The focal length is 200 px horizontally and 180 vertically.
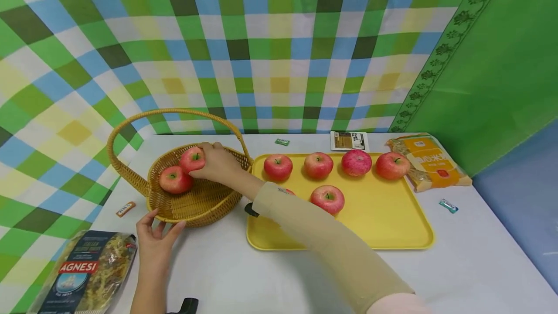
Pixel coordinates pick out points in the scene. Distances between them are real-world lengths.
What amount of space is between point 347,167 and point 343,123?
22.0cm

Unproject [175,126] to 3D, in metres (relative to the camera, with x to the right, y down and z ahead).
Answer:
(-0.349, -0.121, 0.714)

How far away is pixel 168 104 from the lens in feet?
2.159

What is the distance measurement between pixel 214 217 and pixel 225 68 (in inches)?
17.08

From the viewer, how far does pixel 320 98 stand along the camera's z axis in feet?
2.029

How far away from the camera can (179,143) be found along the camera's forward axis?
84.2 cm

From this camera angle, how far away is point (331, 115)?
2.179ft

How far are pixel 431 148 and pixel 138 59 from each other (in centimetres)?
86.3

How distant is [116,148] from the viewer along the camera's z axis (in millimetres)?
594

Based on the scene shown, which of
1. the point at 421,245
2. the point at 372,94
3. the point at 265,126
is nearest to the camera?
the point at 421,245

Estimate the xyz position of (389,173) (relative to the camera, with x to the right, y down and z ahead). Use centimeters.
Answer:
(30.6, 4.7, 54.9)

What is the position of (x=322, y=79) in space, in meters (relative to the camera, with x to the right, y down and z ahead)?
(0.133, -0.243, 0.574)

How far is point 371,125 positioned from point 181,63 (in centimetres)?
62.9

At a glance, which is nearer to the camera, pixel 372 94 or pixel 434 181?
pixel 434 181

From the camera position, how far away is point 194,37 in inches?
19.57

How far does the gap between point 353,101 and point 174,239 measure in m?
0.611

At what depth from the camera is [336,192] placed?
1.592ft

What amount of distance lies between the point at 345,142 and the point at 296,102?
21.4 cm

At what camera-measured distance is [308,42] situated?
0.486 metres

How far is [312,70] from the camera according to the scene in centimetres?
54.4

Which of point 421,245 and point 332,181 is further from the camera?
point 332,181

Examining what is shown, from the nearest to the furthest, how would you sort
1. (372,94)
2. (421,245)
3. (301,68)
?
(421,245), (301,68), (372,94)

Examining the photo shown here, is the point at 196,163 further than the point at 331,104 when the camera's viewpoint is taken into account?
No
